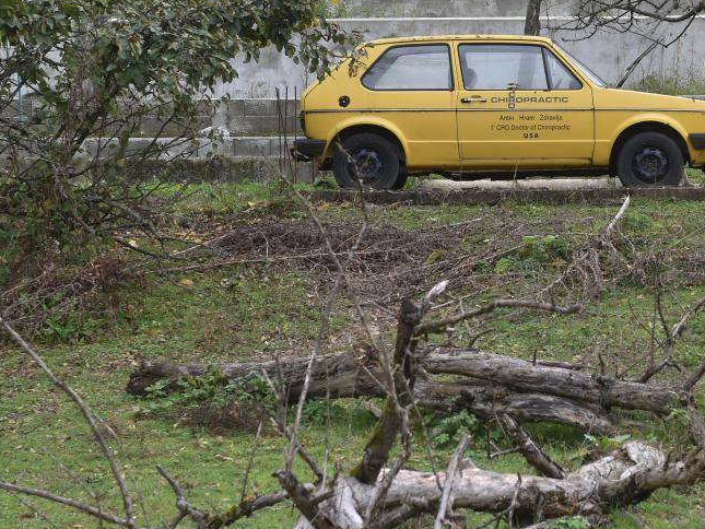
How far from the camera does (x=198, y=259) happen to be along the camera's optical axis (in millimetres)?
13954

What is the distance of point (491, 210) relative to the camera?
15500 mm

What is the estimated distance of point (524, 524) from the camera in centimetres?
726

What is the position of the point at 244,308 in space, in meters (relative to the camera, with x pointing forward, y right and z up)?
(12.80, -0.77, -0.32)

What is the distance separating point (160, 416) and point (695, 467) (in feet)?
12.8

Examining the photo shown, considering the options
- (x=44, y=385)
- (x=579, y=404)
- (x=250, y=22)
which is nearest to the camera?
(x=579, y=404)

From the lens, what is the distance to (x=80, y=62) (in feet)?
41.7

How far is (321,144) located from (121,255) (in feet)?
13.3

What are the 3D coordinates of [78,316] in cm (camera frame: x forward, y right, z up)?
(1242, -189, -36)

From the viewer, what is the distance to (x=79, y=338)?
40.3ft

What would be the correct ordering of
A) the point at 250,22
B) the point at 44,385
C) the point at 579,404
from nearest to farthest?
1. the point at 579,404
2. the point at 44,385
3. the point at 250,22

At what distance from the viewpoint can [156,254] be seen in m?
13.6

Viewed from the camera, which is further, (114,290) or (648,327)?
(114,290)

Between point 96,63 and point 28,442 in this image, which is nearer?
point 28,442

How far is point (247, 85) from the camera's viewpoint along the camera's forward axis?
2459cm

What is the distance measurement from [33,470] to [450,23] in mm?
15656

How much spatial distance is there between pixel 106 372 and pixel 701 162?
7.56 meters

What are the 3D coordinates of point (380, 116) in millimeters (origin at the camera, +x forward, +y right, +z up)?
(16973, 273, 1420)

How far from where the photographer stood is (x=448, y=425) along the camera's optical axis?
9.07 metres

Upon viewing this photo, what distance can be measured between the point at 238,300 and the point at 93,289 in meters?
1.07

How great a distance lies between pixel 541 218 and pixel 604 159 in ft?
7.81

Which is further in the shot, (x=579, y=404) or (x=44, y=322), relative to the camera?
(x=44, y=322)

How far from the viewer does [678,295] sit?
12.3 meters
